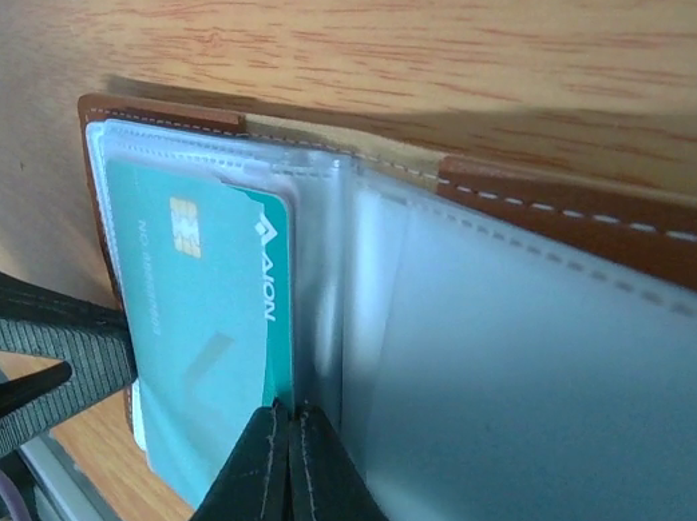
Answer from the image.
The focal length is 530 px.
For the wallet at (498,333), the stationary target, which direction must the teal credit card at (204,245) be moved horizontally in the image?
Right
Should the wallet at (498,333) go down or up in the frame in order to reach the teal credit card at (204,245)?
Up
